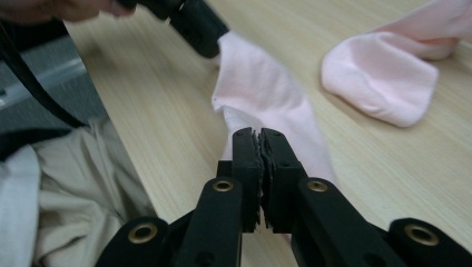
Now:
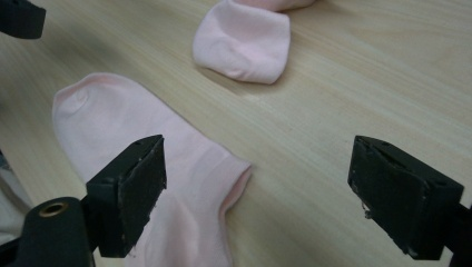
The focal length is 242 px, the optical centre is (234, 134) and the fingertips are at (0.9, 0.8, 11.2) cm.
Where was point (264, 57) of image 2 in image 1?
[398, 99]
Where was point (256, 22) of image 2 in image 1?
[399, 65]
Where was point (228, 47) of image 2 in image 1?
[364, 80]
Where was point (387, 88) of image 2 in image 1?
out of view
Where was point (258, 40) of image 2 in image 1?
[393, 81]
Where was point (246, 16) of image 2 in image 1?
[390, 56]
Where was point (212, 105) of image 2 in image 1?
[336, 131]
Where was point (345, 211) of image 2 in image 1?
out of view
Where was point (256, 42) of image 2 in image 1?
[389, 83]
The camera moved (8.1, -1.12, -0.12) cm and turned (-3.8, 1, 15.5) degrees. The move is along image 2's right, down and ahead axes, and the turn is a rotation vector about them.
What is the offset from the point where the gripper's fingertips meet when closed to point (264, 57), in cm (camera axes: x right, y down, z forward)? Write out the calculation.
Same point in image 1: (398, 99)
Lens distortion: small
Without the rotation = (398, 99) rotated by (3.8, -1, -15.5) degrees = (377, 41)
Shift in x = 377 − 264 = 113 px
Pixels from centre = 377 − 234 = 143 px
Depth = (focal length × move right − pixels from centre × move ahead) ÷ shift = (242 × 8.1 − 143 × (-0.12)) ÷ 113 = (1960.2 − (-17.16)) ÷ 113 = 1977.36 ÷ 113 = 17.5 cm
Right of the camera = (x − centre x) × depth ÷ focal length = (264 − 234) × 17.5 ÷ 242 = 2.2 cm
Down from the camera = (y − centre y) × depth ÷ focal length = (57 − 134) × 17.5 ÷ 242 = -5.6 cm
From the fingertips = (right, down, depth) − fingertips = (2.2, -5.6, 17.5) − (0.9, 0.8, 11.2) = (1.3, -6.4, 6.3) cm
Between the fingers? no
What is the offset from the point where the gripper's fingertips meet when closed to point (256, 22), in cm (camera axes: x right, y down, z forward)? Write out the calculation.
Same point in image 1: (399, 65)
Lens distortion: small
Without the rotation = (399, 65) rotated by (3.8, -1, -15.5) degrees = (370, 6)
Shift in x = 370 − 256 = 114 px
Pixels from centre = 370 − 234 = 136 px
Depth = (focal length × move right − pixels from centre × move ahead) ÷ shift = (242 × 8.1 − 136 × (-0.12)) ÷ 114 = (1960.2 − (-16.32)) ÷ 114 = 1976.52 ÷ 114 = 17.3 cm
Right of the camera = (x − centre x) × depth ÷ focal length = (256 − 234) × 17.3 ÷ 242 = 1.6 cm
Down from the camera = (y − centre y) × depth ÷ focal length = (22 − 134) × 17.3 ÷ 242 = -8.0 cm
From the fingertips = (right, down, depth) − fingertips = (1.6, -8.0, 17.3) − (0.9, 0.8, 11.2) = (0.7, -8.8, 6.1) cm
Between the fingers? no
